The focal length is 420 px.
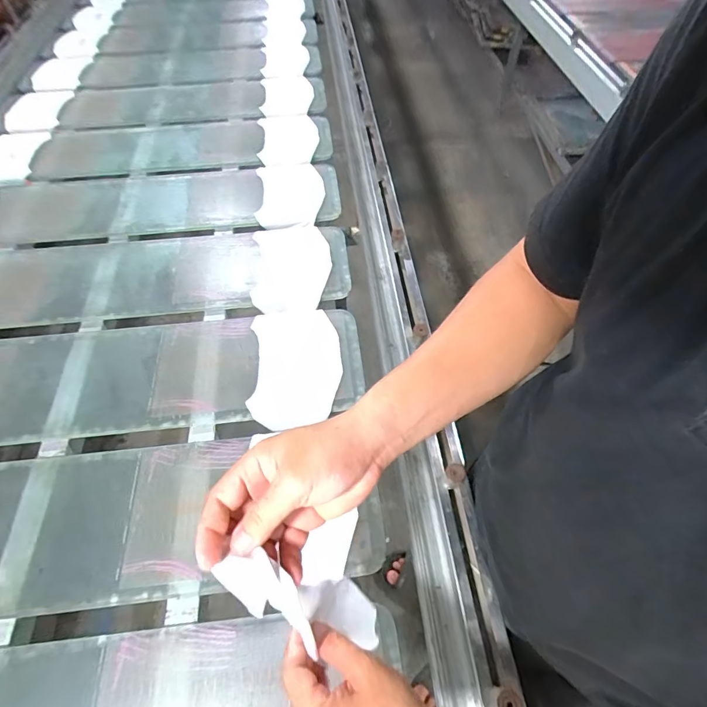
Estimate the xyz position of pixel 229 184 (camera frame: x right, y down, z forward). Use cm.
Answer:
(-29.0, -39.3, 98.4)

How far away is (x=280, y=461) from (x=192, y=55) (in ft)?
5.01

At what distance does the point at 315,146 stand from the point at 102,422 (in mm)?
839

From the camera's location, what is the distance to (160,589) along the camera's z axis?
51.9 cm

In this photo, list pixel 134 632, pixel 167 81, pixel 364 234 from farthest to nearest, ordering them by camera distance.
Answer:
1. pixel 167 81
2. pixel 364 234
3. pixel 134 632

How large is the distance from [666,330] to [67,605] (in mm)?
665

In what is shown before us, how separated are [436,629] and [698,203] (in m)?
0.49

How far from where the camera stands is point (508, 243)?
227.4 cm

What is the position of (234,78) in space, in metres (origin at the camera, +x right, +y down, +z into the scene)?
(-0.363, -0.841, 1.294)

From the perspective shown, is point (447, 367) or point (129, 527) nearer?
point (447, 367)

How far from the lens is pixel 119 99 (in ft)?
3.99

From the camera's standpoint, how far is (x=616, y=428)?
24.5cm

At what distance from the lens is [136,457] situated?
0.61 metres

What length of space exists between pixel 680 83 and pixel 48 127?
1368mm

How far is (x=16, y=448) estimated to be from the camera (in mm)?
623

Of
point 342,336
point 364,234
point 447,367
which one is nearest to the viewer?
point 447,367

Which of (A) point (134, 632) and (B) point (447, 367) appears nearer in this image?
(B) point (447, 367)

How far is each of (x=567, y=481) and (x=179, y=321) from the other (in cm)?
67.3

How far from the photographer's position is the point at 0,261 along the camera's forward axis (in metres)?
0.82

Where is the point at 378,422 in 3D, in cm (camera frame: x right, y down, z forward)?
(1.9, 5.2, 31.8)

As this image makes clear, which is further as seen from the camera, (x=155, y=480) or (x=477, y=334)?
(x=155, y=480)

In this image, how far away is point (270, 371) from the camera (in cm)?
71.3

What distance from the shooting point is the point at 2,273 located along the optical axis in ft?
2.61
